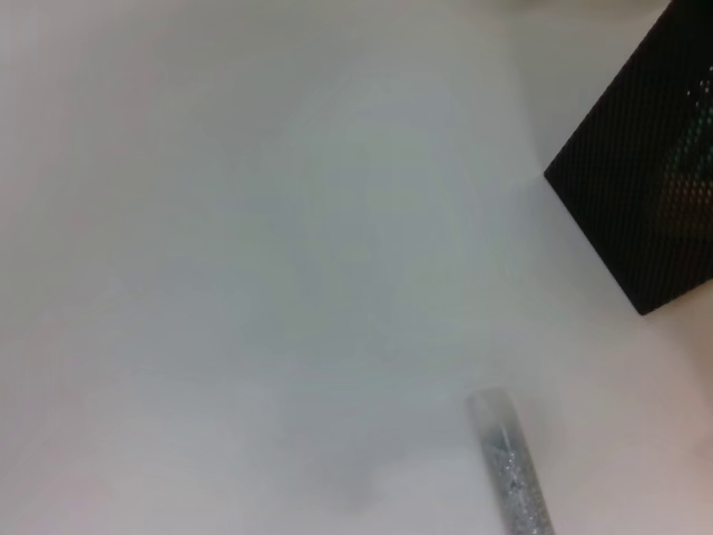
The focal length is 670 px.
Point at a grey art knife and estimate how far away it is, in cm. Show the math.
Location: (511, 469)
Opposite edges: (488, 472), (530, 458)
Size in pixels = √((530 - 488)² + (472 - 458)²) = 44 px
Real size ≈ 1.6 cm
Distance from the camera = focal length · real size / size in pixels = 670 · 1.6 / 44 = 24.4 cm
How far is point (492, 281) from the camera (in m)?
0.269
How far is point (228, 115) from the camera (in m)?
0.283
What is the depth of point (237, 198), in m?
0.271
